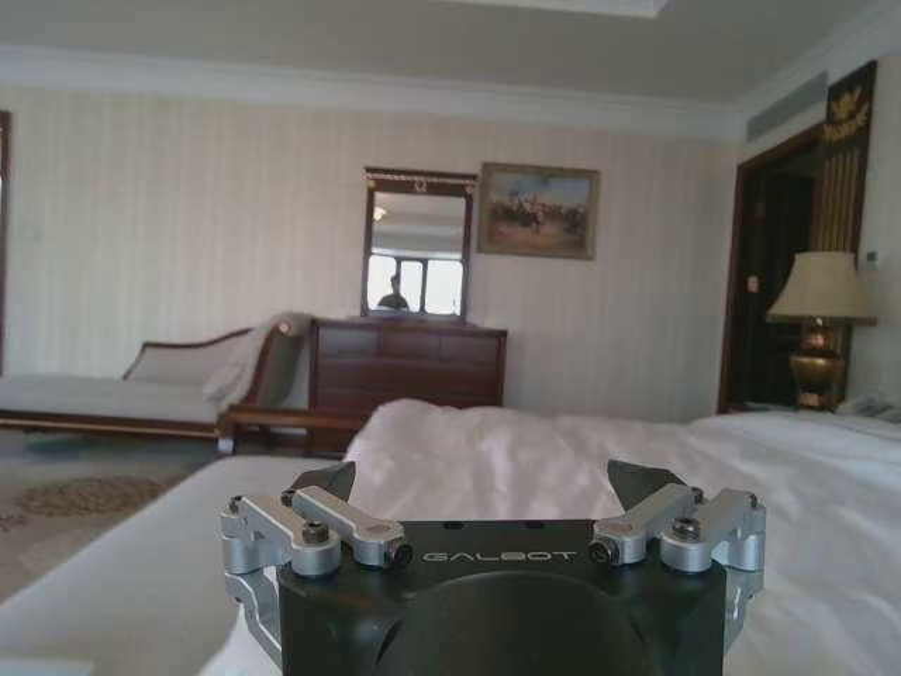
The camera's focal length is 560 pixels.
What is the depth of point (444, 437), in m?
1.38
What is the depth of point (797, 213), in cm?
357.5
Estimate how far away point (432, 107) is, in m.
3.72
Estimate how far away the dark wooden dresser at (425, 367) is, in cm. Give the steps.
Real span: about 113.0 cm
Edges: (311, 363), (503, 370)
Span in pixels = sqrt((503 - 311)^2 + (370 - 363)^2) = 192 px
Distance = focal length * real span / span in pixels = 560 * 113.0 / 192 = 329.6 cm
